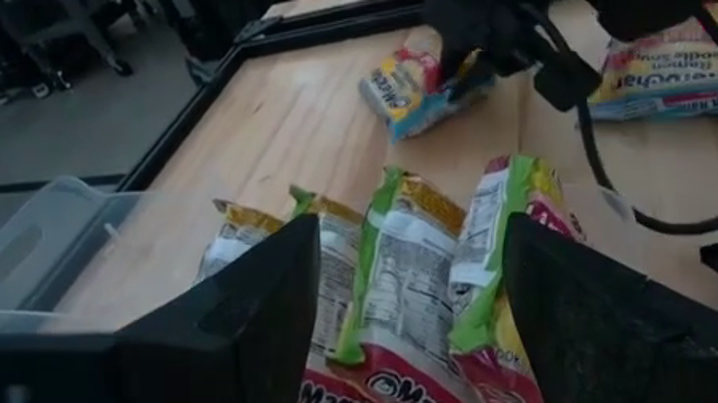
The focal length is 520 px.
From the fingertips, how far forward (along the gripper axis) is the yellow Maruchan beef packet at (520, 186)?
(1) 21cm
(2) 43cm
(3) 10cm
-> 3
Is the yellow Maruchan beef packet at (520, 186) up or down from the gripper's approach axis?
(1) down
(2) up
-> 1
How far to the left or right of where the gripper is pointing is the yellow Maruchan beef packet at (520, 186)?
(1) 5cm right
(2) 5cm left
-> 1
